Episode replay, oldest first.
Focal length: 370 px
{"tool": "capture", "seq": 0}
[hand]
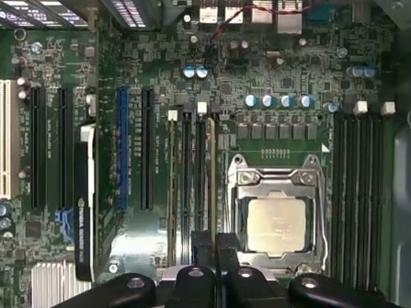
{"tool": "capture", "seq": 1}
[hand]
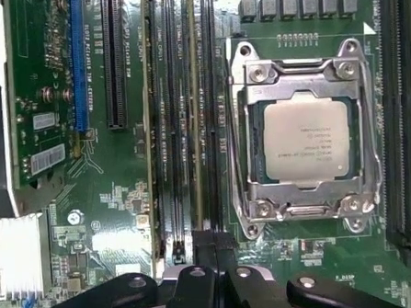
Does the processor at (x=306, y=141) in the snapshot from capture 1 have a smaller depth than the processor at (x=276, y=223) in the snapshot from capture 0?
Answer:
yep
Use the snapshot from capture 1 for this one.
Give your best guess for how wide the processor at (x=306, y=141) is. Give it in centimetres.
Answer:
roughly 4.4 cm
